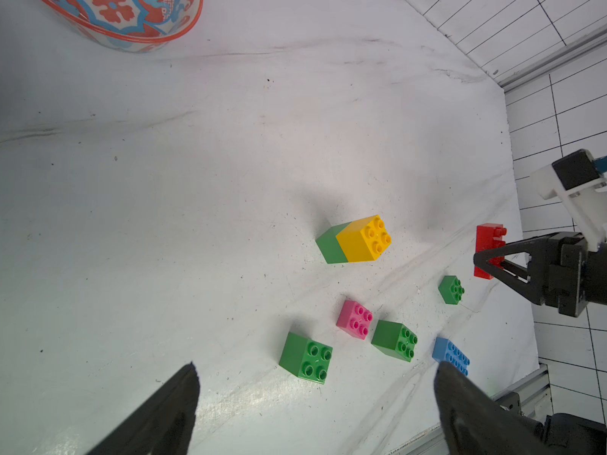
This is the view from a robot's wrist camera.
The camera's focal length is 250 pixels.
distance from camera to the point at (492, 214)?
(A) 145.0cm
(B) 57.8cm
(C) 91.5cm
(B)
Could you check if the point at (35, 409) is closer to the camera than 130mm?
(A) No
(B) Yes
(A)
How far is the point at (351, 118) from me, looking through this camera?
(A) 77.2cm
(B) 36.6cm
(B)
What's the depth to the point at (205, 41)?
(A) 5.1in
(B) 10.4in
(B)
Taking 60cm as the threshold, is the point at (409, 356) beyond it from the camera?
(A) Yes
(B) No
(B)
